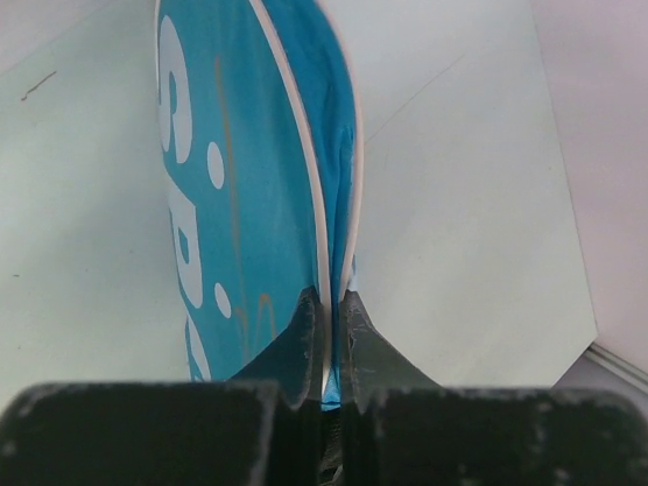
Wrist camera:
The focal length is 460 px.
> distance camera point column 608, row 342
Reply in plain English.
The distance between the lens and point column 608, row 342 is 82.0 centimeters.
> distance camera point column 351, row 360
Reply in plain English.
The distance between the lens and point column 351, row 360 is 8.8 centimeters.
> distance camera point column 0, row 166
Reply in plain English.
The distance between the lens and point column 0, row 166 is 27.1 centimeters.
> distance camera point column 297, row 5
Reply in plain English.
The distance between the lens and point column 297, row 5 is 13.5 centimeters.
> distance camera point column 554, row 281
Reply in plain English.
The distance between the lens and point column 554, row 281 is 65.2 centimeters.
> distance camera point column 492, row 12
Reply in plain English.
The distance between the lens and point column 492, row 12 is 40.8 centimeters.
